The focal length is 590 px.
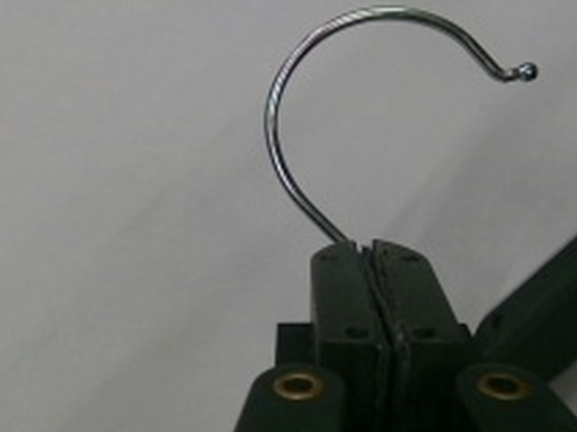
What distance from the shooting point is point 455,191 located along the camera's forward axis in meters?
0.195

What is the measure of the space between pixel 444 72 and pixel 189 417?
156 mm

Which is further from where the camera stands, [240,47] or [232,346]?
[240,47]

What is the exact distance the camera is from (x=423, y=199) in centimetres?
19.3

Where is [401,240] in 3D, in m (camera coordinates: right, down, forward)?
(0.035, 0.008, 0.184)

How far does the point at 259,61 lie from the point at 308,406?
0.190 meters

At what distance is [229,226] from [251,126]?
1.72 inches

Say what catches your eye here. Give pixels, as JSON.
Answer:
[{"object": "metal hook", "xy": [300, 52]}]

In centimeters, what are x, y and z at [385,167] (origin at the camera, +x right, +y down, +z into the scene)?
(3.3, -1.6, 20.2)

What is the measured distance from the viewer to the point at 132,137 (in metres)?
0.214

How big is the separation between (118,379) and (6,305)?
0.044 m

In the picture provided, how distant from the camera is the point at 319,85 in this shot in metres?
0.226

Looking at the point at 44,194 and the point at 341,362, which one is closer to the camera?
the point at 341,362

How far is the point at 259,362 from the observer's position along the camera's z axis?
16.2cm

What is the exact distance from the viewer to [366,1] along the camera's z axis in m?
0.254

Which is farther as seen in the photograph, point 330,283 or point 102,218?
point 102,218

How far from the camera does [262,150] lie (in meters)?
0.208

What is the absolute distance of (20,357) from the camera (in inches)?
6.58
